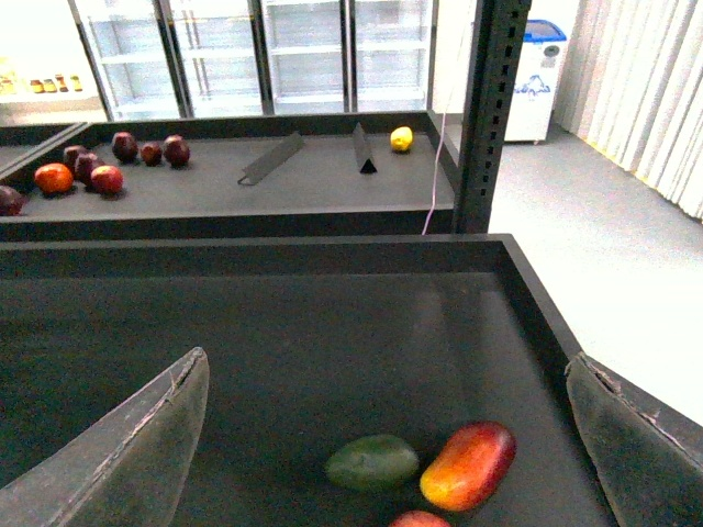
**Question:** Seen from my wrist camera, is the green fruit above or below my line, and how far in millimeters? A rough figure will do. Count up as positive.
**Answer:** -338

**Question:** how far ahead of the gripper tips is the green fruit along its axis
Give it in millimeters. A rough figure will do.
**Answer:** 221

